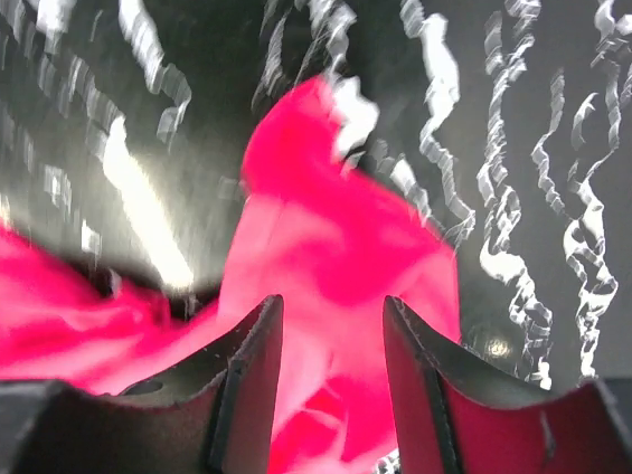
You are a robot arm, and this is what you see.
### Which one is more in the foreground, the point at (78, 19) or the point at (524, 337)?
the point at (78, 19)

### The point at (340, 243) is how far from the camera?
0.236 m

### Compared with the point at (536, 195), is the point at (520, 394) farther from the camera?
no

